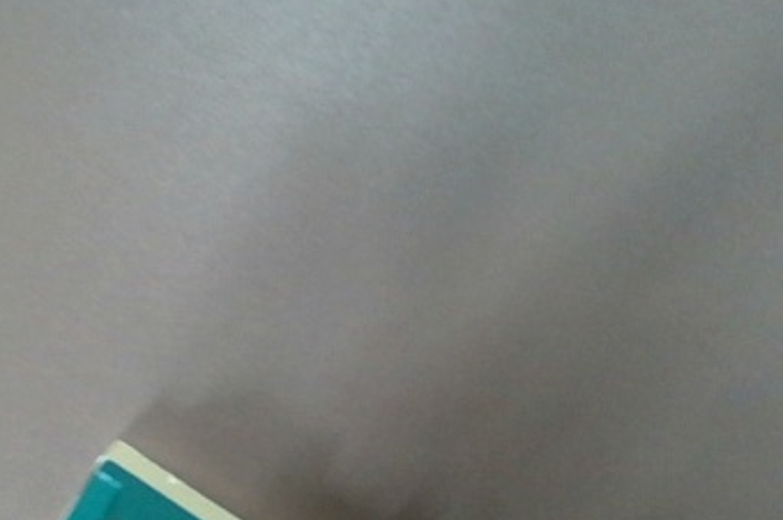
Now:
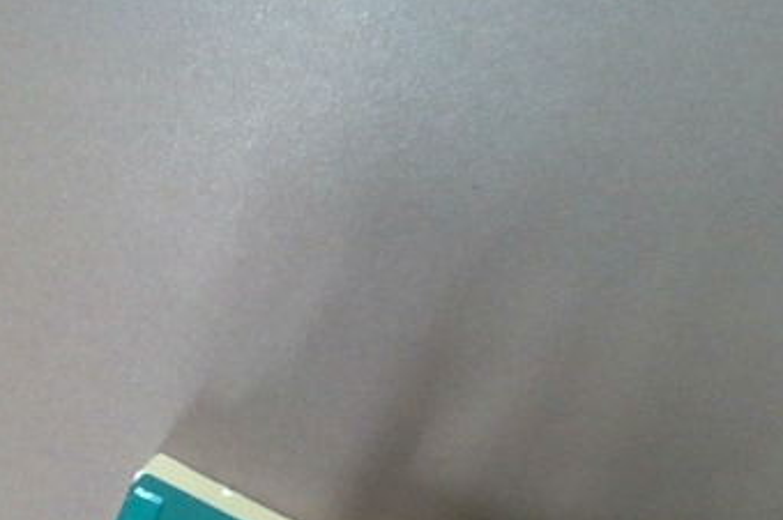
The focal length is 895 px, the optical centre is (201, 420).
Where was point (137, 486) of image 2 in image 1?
[99, 469]
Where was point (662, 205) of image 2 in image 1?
[548, 301]
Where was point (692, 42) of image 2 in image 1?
[588, 178]
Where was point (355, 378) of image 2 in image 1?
[289, 401]
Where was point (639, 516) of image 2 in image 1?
out of view
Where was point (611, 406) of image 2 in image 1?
[487, 451]
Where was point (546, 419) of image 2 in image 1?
[436, 455]
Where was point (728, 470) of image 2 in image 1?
[569, 512]
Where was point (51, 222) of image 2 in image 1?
[51, 234]
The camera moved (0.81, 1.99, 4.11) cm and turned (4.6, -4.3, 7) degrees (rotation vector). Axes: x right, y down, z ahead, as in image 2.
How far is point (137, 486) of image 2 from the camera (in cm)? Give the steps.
Same point in image 1: (99, 469)
Lens distortion: small
With the camera's turn undone = (99, 469) rotated by (-4.6, 4.3, -7) degrees = (177, 549)
Shift in y = 549 − 486 = 63 px
Pixels from centre = 549 − 420 = 129 px
Depth = (focal length × move down − pixels from centre × move ahead) ÷ shift = (895 × 1.99 − 129 × 4.11) ÷ 63 = (1781.05 − 530.19) ÷ 63 = 1250.86 ÷ 63 = 19.9 cm
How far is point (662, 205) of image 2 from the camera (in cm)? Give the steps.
Same point in image 1: (548, 301)
Lens distortion: small
With the camera's turn undone = (548, 301) rotated by (-4.6, 4.3, -7) degrees = (611, 324)
Shift in y = 324 − 205 = 119 px
Pixels from centre = 324 − 420 = -96 px
Depth = (focal length × move down − pixels from centre × move ahead) ÷ shift = (895 × 1.99 − (-96) × 4.11) ÷ 119 = (1781.05 − (-394.56)) ÷ 119 = 2175.61 ÷ 119 = 18.3 cm
